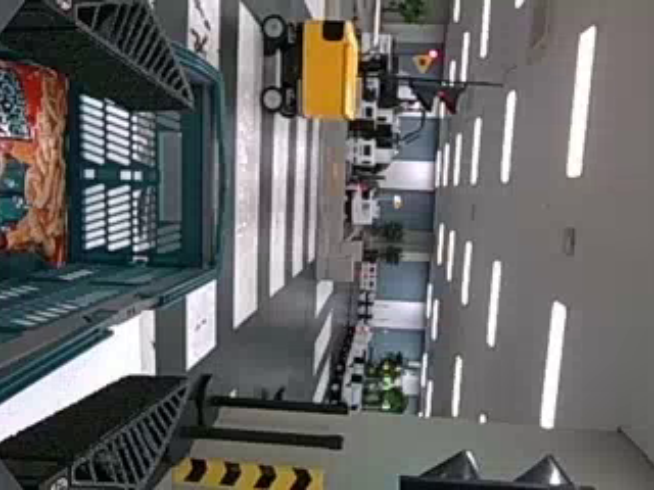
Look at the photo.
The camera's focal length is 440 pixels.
### What's the distance from my viewpoint to the snack bag at pixel (33, 194) (m)?
approx. 0.35 meters

### Tell me if the teal-looking crate at pixel (211, 174) is nearer to the camera than 0.66 meters.
yes

### For this image, determine the depth of pixel (558, 444). I need it in m.
approx. 2.66 meters

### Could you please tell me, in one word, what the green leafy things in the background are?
Plants

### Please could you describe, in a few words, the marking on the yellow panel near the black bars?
Black chevrons

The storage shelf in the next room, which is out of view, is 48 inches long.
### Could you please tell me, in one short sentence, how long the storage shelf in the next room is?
The storage shelf is 48 inches long.

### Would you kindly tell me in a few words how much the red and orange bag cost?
Can't tell from the photo.

### Can you estimate how far the teal-looking crate at pixel (211, 174) is from the snack bag at pixel (33, 194) (m)?
approx. 0.15 meters

